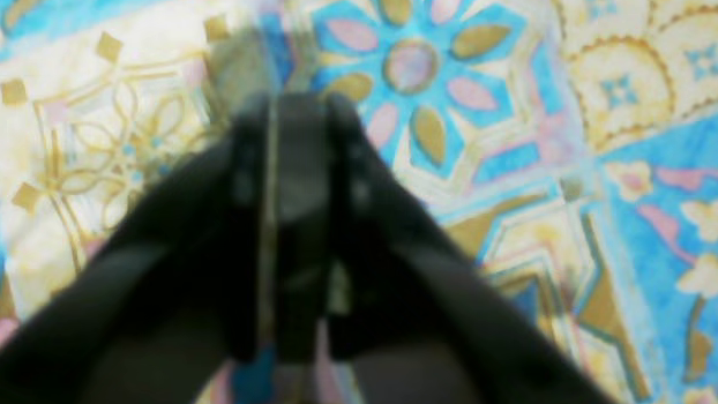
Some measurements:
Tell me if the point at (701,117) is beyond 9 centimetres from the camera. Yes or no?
Yes
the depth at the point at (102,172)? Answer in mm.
Close to 184 millimetres.
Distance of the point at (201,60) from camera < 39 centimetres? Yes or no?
Yes
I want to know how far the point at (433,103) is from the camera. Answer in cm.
That's 19 centimetres.
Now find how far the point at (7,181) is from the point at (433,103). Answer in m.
My estimate is 0.13 metres.
